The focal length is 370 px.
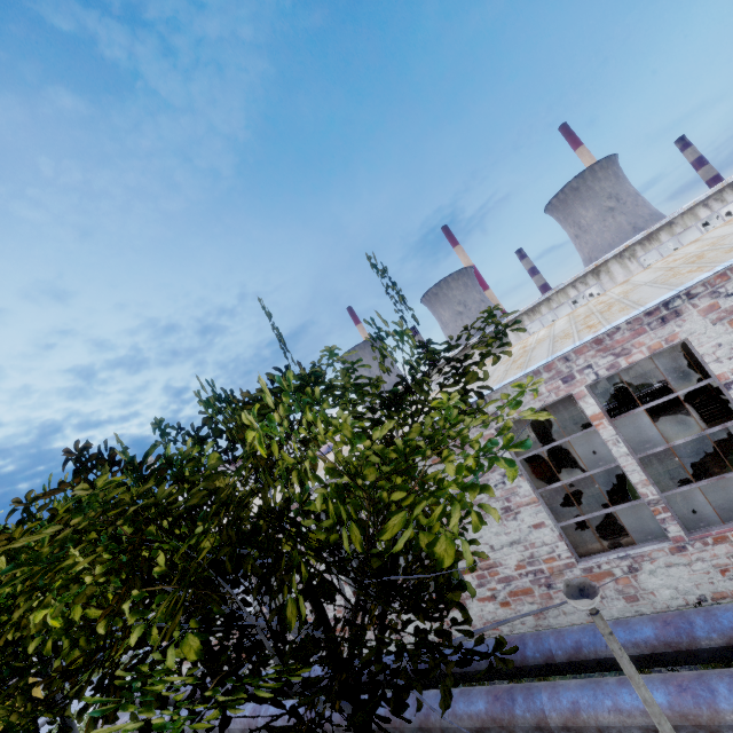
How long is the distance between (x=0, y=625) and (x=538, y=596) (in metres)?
8.89

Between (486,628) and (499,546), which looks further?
(499,546)

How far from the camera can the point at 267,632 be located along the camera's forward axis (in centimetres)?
439

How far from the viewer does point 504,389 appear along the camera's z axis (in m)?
7.82

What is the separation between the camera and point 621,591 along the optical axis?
23.5 feet

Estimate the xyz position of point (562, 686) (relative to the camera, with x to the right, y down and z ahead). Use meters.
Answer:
(2.65, 4.32, 4.94)

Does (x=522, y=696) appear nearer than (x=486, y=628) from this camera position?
No

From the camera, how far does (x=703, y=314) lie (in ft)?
19.8

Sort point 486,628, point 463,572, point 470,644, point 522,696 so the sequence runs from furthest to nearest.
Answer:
point 463,572, point 470,644, point 522,696, point 486,628

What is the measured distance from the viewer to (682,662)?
4848 mm

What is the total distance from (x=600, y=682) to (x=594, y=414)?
4.13 metres

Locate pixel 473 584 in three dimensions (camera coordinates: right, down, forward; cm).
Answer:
(256, 521, 875)

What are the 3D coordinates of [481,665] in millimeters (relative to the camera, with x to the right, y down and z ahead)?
(1996, 5194, 6355)

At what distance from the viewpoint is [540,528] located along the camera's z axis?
7.80 metres

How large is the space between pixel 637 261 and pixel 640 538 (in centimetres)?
2174

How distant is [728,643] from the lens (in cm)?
455

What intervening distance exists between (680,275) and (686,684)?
6.54m

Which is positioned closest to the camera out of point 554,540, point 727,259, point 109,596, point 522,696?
point 109,596

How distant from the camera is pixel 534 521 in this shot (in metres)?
7.84

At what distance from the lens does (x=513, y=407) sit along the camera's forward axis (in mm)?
2275

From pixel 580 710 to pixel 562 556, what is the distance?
3.32 m

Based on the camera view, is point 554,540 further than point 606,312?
No

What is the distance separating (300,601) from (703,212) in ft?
100
